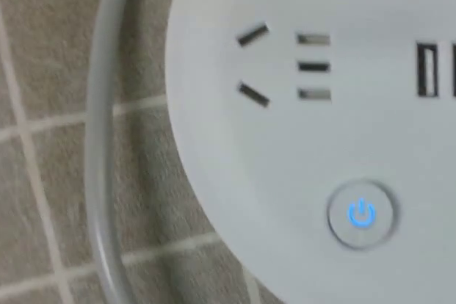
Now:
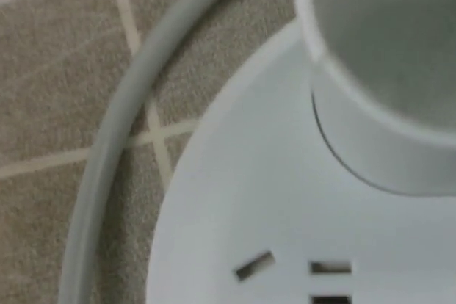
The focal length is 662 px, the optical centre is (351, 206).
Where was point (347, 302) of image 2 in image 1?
[327, 68]
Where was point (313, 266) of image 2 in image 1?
[300, 37]
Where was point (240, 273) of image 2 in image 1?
[241, 41]
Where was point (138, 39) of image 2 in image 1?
out of view
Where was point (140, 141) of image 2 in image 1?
out of view
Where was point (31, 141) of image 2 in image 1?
out of view
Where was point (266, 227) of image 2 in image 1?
[263, 5]
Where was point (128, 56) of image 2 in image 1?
out of view
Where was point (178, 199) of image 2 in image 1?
out of view
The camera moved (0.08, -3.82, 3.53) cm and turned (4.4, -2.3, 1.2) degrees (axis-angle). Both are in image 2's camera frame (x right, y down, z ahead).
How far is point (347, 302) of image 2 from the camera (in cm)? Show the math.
In image 1: (327, 68)
Lens distortion: small
With the camera's turn undone = (327, 68) rotated by (-4.4, 2.3, -1.2) degrees = (351, 121)
Disparity in y = 121 − 302 = -181 px
Pixels from centre = 121 − 206 = -85 px
Depth = (focal length × move down − pixels from centre × move ahead) ÷ disparity = (662 × (-3.82) − (-85) × 3.53) ÷ (-181) = (-2528.84 − (-300.05)) ÷ (-181) = -2228.79 ÷ (-181) = 12.3 cm
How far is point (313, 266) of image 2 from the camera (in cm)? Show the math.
In image 1: (300, 37)
Lens distortion: small
With the camera's turn undone = (300, 37) rotated by (-4.4, 2.3, -1.2) degrees = (324, 91)
Disparity in y = 91 − 266 = -175 px
Pixels from centre = 91 − 206 = -115 px
Depth = (focal length × move down − pixels from centre × move ahead) ÷ disparity = (662 × (-3.82) − (-115) × 3.53) ÷ (-175) = (-2528.84 − (-405.95)) ÷ (-175) = -2122.89 ÷ (-175) = 12.1 cm
